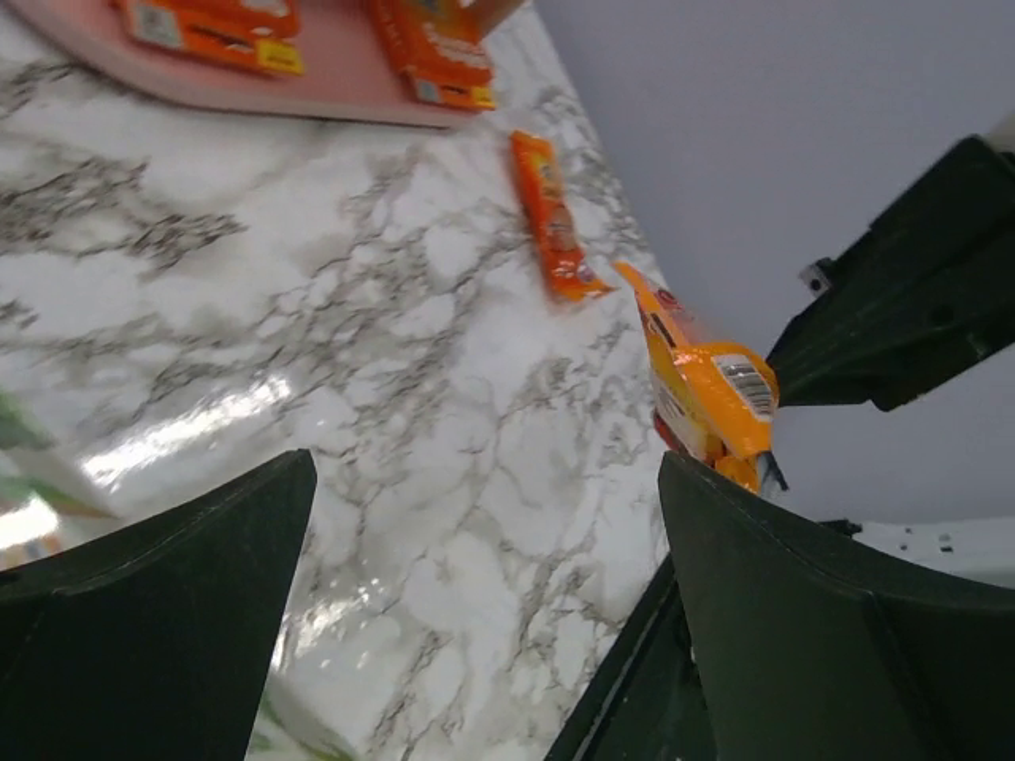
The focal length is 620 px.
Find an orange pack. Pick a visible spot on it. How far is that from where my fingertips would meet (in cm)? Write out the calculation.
Where the fingertips would meet: at (485, 466), depth ~ 14.9 cm
Orange pack: at (573, 281), depth ~ 58.2 cm
Forward = object depth - fingertip depth = 58.2 - 14.9 = 43.3 cm
Right of the fingertips ~ 6.4 cm
Down from the fingertips ~ -11.8 cm
Total distance = sqrt(forward**2 + right**2 + down**2) = sqrt(43.3**2 + 6.4**2 + (-11.8)**2) = 45.3 cm
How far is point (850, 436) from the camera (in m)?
0.811
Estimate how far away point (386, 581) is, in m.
0.351
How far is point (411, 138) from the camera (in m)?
0.499
